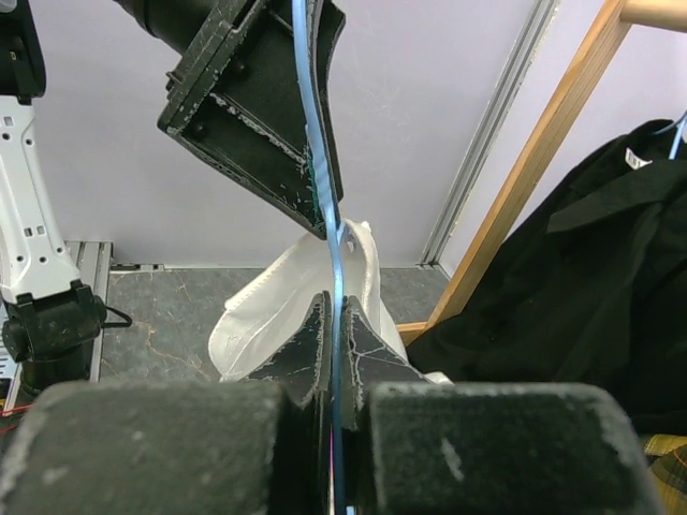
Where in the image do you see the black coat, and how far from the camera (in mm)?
[601,278], 379 mm

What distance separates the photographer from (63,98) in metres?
0.61

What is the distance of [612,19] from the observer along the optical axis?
462mm

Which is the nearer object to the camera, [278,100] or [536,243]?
[278,100]

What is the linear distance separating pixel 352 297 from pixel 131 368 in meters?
0.53

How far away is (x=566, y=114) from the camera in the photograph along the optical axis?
0.52 m

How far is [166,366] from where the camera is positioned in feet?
1.88

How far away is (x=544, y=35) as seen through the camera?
0.80 m

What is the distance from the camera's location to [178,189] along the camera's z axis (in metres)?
0.75

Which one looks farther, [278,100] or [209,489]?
[278,100]

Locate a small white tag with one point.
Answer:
(637, 160)

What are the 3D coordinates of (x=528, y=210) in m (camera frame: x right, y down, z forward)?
(0.368, -0.095, 0.828)

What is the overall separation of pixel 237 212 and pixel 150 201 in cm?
15.7

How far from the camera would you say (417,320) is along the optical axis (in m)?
0.82

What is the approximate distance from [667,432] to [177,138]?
418mm

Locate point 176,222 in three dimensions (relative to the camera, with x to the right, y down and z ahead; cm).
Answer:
(-31.4, -6.8, 78.6)

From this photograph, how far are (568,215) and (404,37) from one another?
0.49 metres

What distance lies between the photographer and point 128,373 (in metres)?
0.55

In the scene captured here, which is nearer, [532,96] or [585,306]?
[585,306]
